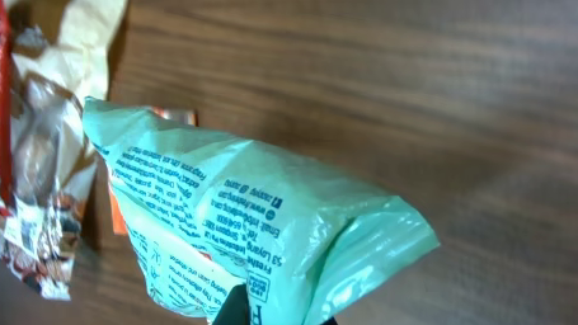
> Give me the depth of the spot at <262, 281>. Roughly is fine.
roughly 0.08 meters
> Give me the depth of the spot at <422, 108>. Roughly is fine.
roughly 0.18 meters
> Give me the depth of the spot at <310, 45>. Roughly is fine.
roughly 0.20 meters
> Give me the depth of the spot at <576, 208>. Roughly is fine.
roughly 0.16 meters
